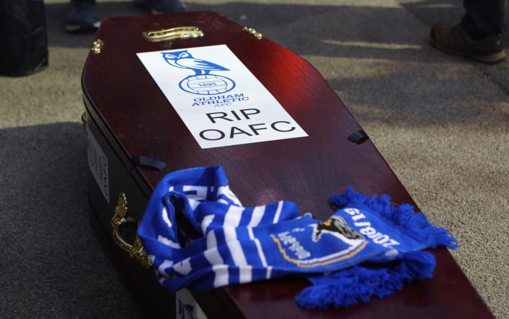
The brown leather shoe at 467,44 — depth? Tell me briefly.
The camera is 3.70 metres from the brown leather shoe at 467,44.
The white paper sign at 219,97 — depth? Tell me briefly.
The camera is 2.44 metres from the white paper sign at 219,97.
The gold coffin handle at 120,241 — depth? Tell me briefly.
The camera is 2.22 metres from the gold coffin handle at 120,241.
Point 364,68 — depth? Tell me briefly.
The camera is 3.60 metres from point 364,68.
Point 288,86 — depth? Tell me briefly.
The camera is 2.53 metres from point 288,86.
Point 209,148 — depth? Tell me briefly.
The camera is 2.24 metres from point 209,148.
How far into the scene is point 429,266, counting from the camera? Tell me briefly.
It's roughly 1.90 metres from the lens.
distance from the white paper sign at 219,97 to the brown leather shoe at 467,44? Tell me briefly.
It's about 1.56 metres.
